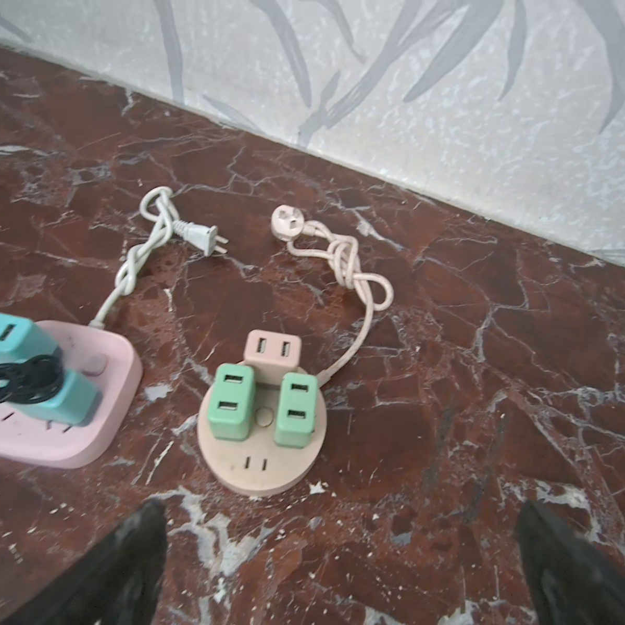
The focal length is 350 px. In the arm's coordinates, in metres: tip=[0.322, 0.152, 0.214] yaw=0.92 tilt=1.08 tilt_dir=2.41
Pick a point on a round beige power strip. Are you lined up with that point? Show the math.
Round beige power strip: at (262, 460)
Going straight down, the gripper lands at: (293, 554)
Gap right in the image ~ -0.028 m
Gap up in the image ~ 0.055 m
Image right, in the arm's axes = (cos(yaw), sin(yaw)) = (cos(0.92), sin(0.92)) = (0.606, 0.796)
Image up, in the arm's axes = (-sin(yaw), cos(yaw)) = (-0.796, 0.606)
Move = gap right * image right + gap up * image up = -0.028 * (0.606, 0.796) + 0.055 * (-0.796, 0.606) = (-0.061, 0.011) m
Goal = tip + move = (0.322, 0.152) + (-0.061, 0.011) = (0.261, 0.163) m
Distance to move = sqrt((-0.061)**2 + 0.011**2) = 0.062 m
Lined up (within 0.02 m)? 0.062 >= 0.02, so no
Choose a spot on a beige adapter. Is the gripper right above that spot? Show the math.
Beige adapter: at (273, 349)
Going straight down, the gripper lands at: (293, 554)
Gap right in the image ~ -0.027 m
Gap up in the image ~ 0.118 m
Image right, in the arm's axes = (cos(yaw), sin(yaw)) = (cos(0.92), sin(0.92)) = (0.606, 0.796)
Image up, in the arm's axes = (-sin(yaw), cos(yaw)) = (-0.796, 0.606)
Move = gap right * image right + gap up * image up = -0.027 * (0.606, 0.796) + 0.118 * (-0.796, 0.606) = (-0.110, 0.050) m
Goal = tip + move = (0.322, 0.152) + (-0.110, 0.050) = (0.212, 0.202) m
Distance to move = sqrt((-0.110)**2 + 0.050**2) = 0.121 m
Lined up (within 0.02 m)? 0.121 >= 0.02, so no
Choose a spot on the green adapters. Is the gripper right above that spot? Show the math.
Green adapters: at (232, 400)
Going straight down, the gripper lands at: (293, 554)
Gap right in the image ~ -0.050 m
Gap up in the image ~ 0.080 m
Image right, in the arm's axes = (cos(yaw), sin(yaw)) = (cos(0.92), sin(0.92)) = (0.606, 0.796)
Image up, in the arm's axes = (-sin(yaw), cos(yaw)) = (-0.796, 0.606)
Move = gap right * image right + gap up * image up = -0.050 * (0.606, 0.796) + 0.080 * (-0.796, 0.606) = (-0.094, 0.009) m
Goal = tip + move = (0.322, 0.152) + (-0.094, 0.009) = (0.228, 0.161) m
Distance to move = sqrt((-0.094)**2 + 0.009**2) = 0.094 m
Lined up (within 0.02 m)? 0.094 >= 0.02, so no
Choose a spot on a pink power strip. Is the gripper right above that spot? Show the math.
Pink power strip: at (12, 438)
Going straight down, the gripper lands at: (293, 554)
Gap right in the image ~ -0.200 m
Gap up in the image ~ 0.063 m
Image right, in the arm's axes = (cos(yaw), sin(yaw)) = (cos(0.92), sin(0.92)) = (0.606, 0.796)
Image up, in the arm's axes = (-sin(yaw), cos(yaw)) = (-0.796, 0.606)
Move = gap right * image right + gap up * image up = -0.200 * (0.606, 0.796) + 0.063 * (-0.796, 0.606) = (-0.171, -0.121) m
Goal = tip + move = (0.322, 0.152) + (-0.171, -0.121) = (0.151, 0.031) m
Distance to move = sqrt((-0.171)**2 + (-0.121)**2) = 0.209 m
Lined up (within 0.02 m)? 0.209 >= 0.02, so no
